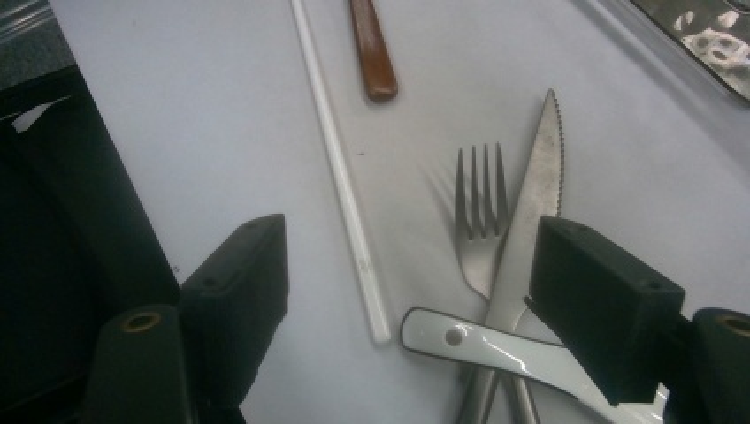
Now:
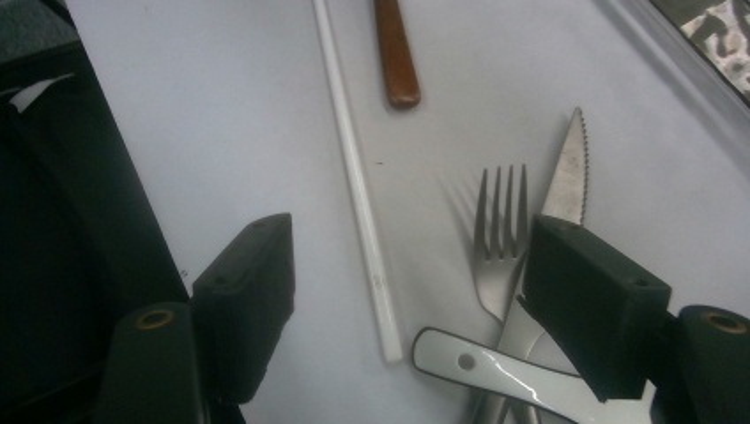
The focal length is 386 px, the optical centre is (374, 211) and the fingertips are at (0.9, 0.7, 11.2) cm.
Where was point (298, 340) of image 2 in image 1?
[288, 328]
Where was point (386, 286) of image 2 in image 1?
[372, 270]
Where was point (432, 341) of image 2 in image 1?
[420, 321]
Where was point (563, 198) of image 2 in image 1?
[541, 176]
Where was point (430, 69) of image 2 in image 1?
[407, 63]
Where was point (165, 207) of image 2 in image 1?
[157, 207]
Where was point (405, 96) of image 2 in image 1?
[383, 88]
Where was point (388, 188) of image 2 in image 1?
[370, 176]
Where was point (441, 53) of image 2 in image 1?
[416, 48]
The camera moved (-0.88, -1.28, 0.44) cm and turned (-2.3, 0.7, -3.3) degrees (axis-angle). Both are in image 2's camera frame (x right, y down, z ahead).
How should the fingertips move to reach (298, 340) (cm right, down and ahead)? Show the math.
Match in image 1: (288, 328)
Lens distortion: small
Corrected for the turn = (288, 328) rotated by (2.3, -0.7, 3.3) degrees = (278, 306)
Parallax in y = 306 - 340 = -34 px
Pixels from centre = 306 - 211 = 95 px
Depth = (focal length * move down - pixels from centre * move ahead) / parallax = (386 * (-1.28) - 95 * 0.44) / (-34) = (-494.08 - 41.8) / (-34) = -535.88 / (-34) = 15.8 cm
Right of the camera = (x - centre x) * depth / focal length = (298 - 374) * 15.8 / 386 = -3.1 cm
Down from the camera = (y - centre y) * depth / focal length = (340 - 211) * 15.8 / 386 = 5.3 cm
From the fingertips = (right, down, depth) - fingertips = (-3.1, 5.3, 15.8) - (0.9, 0.7, 11.2) = (-4.0, 4.6, 4.6) cm
Would closing now pinch that exact spot? no
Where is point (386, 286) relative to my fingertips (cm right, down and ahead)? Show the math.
Match in image 1: (372, 270)
Lens distortion: small
Corrected for the turn = (372, 270) rotated by (2.3, -0.7, 3.3) degrees = (364, 254)
Parallax in y = 254 - 286 = -32 px
Pixels from centre = 254 - 211 = 43 px
Depth = (focal length * move down - pixels from centre * move ahead) / parallax = (386 * (-1.28) - 43 * 0.44) / (-32) = (-494.08 - 18.92) / (-32) = -513 / (-32) = 16.0 cm
Right of the camera = (x - centre x) * depth / focal length = (386 - 374) * 16.0 / 386 = 0.5 cm
Down from the camera = (y - centre y) * depth / focal length = (286 - 211) * 16.0 / 386 = 3.1 cm
From the fingertips = (right, down, depth) - fingertips = (0.5, 3.1, 16.0) - (0.9, 0.7, 11.2) = (-0.4, 2.4, 4.8) cm
Would closing now pinch that exact spot? no
